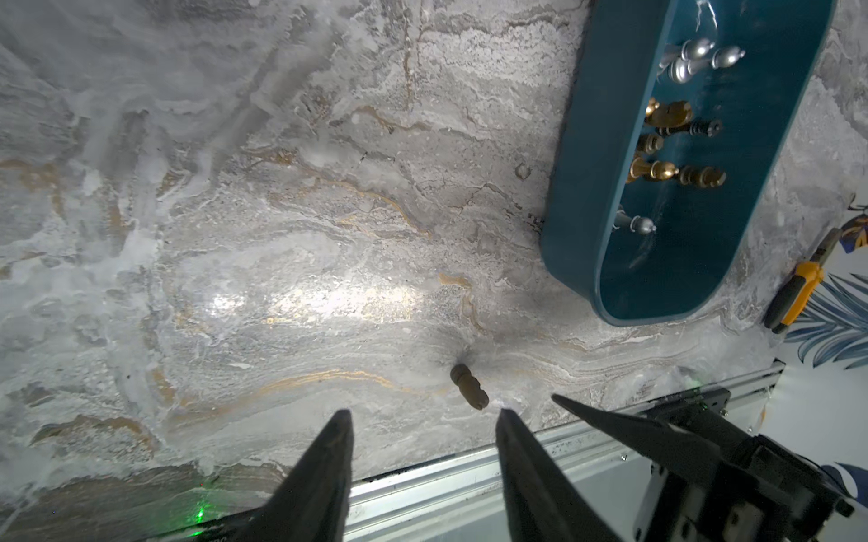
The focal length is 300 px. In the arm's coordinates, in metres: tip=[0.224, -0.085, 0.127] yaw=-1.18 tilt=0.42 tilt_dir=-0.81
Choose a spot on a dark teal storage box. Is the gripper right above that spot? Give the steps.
Dark teal storage box: pixel (646, 279)
Going straight down, the gripper lands at: (358, 283)
Error right in the picture: about 0.258 m
Error up in the picture: about -0.031 m
Picture right, in the arm's axes = (cos(yaw), sin(yaw)) = (cos(-1.18), sin(-1.18)) = (0.381, -0.925)
Picture up, in the arm's axes = (-sin(yaw), cos(yaw)) = (0.925, 0.381)
Move = error right * picture right + error up * picture up = 0.258 * (0.381, -0.925) + (-0.031) * (0.925, 0.381) = (0.070, -0.250) m
Target = tip + move = (0.224, -0.085) + (0.070, -0.250) = (0.294, -0.335) m
Length of the move = sqrt(0.070^2 + (-0.250)^2) = 0.260 m
Lined up (within 0.02 m)? 0.260 >= 0.02, so no
